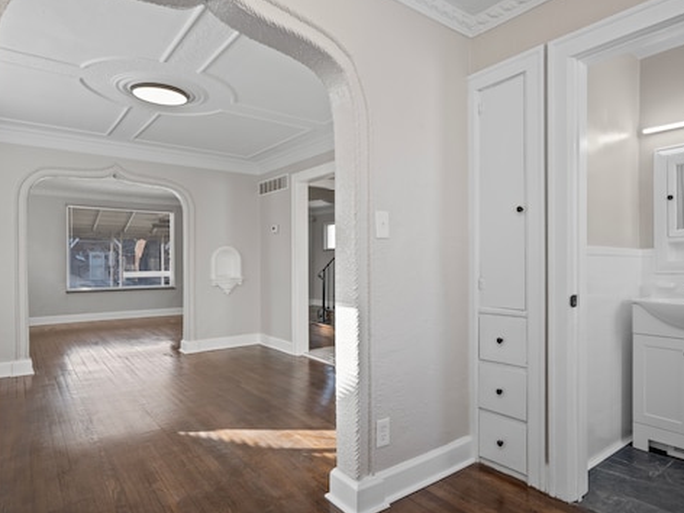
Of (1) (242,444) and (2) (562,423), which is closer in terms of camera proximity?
(2) (562,423)

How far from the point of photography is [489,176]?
236 cm

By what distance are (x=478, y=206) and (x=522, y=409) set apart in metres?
1.11

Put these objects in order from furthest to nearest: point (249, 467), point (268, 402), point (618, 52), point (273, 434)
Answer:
point (268, 402), point (273, 434), point (249, 467), point (618, 52)

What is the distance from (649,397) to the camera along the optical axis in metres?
2.55

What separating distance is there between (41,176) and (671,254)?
593 cm

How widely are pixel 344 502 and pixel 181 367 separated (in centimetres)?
335

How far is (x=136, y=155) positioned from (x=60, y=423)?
10.8 feet

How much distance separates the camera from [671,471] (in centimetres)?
230

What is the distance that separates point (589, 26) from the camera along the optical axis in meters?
1.97

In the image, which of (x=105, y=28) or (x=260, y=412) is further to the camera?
(x=260, y=412)

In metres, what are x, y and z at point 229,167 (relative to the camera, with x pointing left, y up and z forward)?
(1.52, 1.21, 5.96)

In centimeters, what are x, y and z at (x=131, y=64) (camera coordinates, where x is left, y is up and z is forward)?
(147, 134, 311)

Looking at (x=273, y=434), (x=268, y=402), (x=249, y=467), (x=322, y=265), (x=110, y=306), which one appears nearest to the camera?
(x=249, y=467)

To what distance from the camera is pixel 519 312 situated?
2.21 m

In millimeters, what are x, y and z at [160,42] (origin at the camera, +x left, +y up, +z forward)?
(1148, 1352, 2815)

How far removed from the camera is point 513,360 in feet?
7.30

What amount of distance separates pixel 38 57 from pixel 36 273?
6.31 m

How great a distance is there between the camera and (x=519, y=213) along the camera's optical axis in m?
2.22

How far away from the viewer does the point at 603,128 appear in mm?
2612

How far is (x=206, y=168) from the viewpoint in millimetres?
5788

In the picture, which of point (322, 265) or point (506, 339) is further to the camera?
point (322, 265)

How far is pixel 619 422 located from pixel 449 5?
2.68 m
